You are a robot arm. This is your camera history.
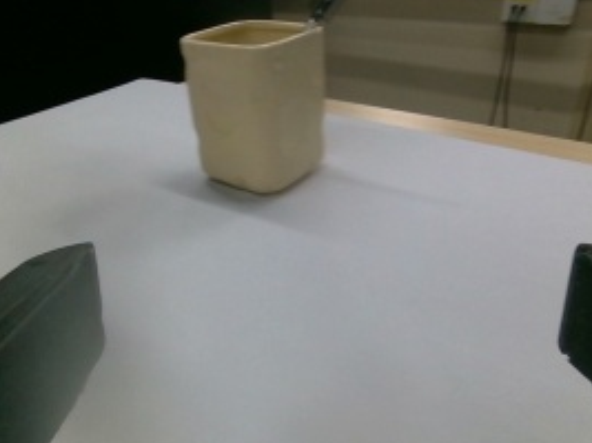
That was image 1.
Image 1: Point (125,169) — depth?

Approximately 411 millimetres.

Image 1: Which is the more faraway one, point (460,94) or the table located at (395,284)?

Point (460,94) sits farther back.

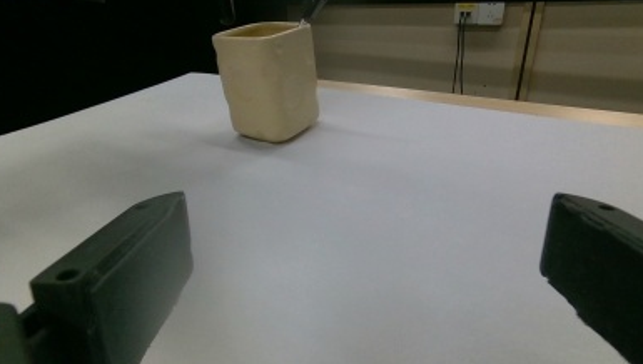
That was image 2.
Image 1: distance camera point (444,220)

Looks like 318 millimetres.

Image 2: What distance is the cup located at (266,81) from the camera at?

About 343 millimetres from the camera.

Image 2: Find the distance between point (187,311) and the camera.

Looks like 207 millimetres.

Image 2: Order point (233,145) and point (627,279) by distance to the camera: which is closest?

Point (627,279), I think.

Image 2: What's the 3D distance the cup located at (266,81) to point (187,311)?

It's about 218 millimetres.

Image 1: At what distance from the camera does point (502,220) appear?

Maybe 315 millimetres.

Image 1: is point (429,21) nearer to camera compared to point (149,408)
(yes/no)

no

